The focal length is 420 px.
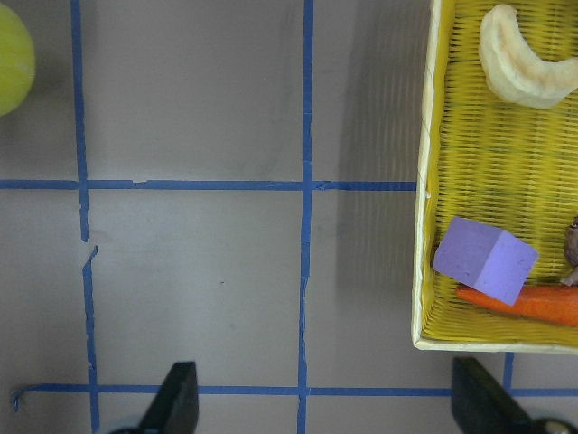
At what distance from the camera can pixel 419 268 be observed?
391 mm

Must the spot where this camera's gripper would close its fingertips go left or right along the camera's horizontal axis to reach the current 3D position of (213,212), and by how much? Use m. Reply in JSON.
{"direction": "left", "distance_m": 0.096}

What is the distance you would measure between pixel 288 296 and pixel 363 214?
0.123 m

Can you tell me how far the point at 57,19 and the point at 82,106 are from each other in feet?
0.299

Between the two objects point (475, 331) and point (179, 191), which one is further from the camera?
point (179, 191)

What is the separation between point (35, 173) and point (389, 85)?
39.3cm

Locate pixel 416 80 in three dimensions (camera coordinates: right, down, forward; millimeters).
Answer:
(133, -144, 439)

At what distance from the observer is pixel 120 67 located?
1.444ft

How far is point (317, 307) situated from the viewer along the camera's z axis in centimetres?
47.3

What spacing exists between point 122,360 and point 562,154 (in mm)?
537

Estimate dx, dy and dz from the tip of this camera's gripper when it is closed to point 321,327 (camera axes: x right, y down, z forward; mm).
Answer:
(24, 66, 316)

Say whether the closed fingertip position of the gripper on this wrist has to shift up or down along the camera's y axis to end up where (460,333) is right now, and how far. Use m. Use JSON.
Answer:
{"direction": "down", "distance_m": 0.055}

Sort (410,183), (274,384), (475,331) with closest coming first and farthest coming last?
(475,331)
(410,183)
(274,384)

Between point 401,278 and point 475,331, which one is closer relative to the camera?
point 475,331

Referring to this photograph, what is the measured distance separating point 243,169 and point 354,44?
0.174 metres

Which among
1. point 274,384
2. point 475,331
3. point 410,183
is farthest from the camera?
point 274,384

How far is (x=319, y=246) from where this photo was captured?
46.4 centimetres

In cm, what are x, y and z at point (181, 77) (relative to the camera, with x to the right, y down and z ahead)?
(-11.5, -14.8, 44.1)

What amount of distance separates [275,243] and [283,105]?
0.149 meters

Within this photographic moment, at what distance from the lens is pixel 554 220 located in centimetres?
44.9

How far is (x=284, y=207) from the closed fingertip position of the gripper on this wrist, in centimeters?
30.6

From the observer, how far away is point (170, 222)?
0.462 meters

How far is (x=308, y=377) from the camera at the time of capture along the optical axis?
0.484 m

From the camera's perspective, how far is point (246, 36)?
0.434m

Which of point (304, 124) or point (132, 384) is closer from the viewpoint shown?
point (304, 124)

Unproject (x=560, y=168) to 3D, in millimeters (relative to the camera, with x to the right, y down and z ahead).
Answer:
(287, -53, 443)

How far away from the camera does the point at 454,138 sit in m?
0.439
